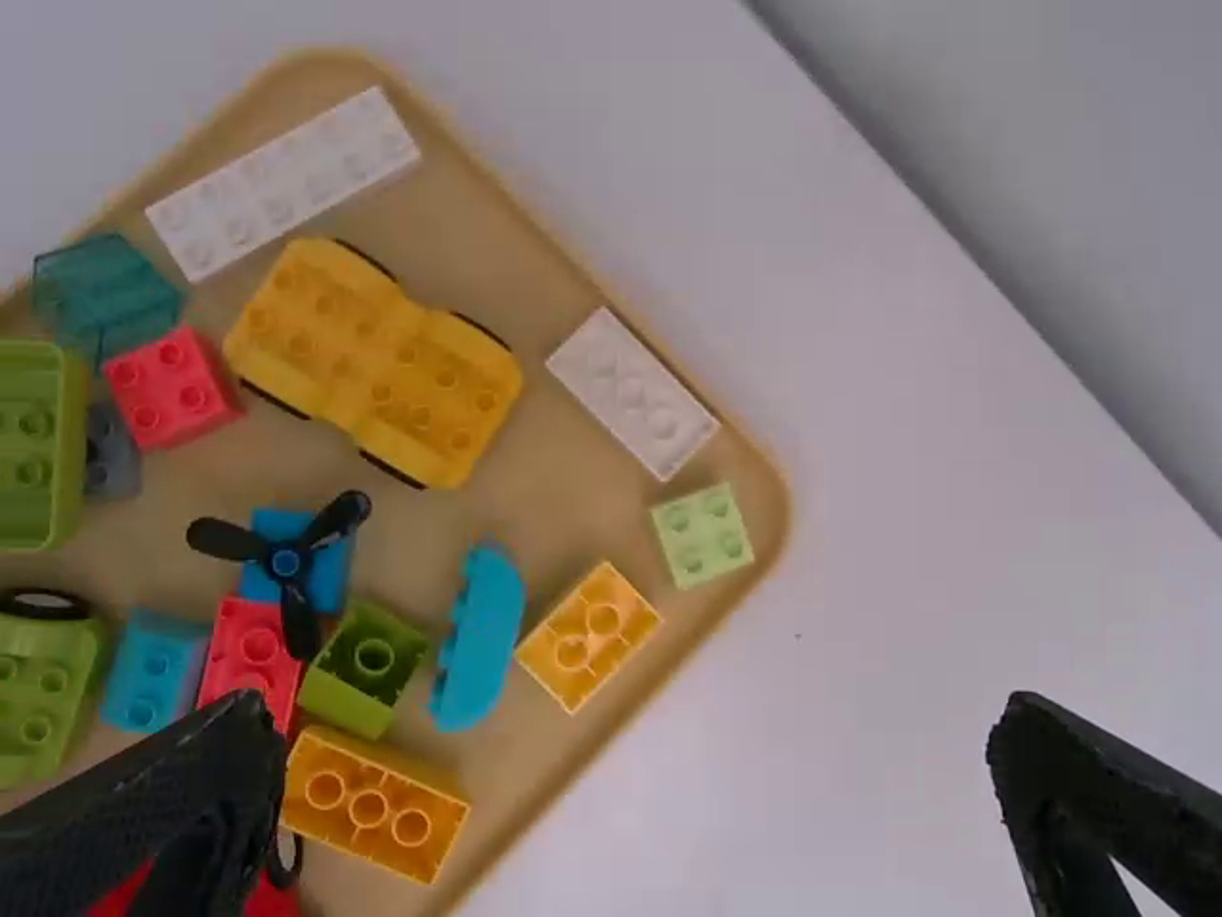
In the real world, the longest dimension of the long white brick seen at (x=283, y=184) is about 97 mm.
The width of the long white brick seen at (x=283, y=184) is 32 mm.
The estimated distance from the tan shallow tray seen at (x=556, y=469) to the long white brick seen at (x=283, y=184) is 147 mm.
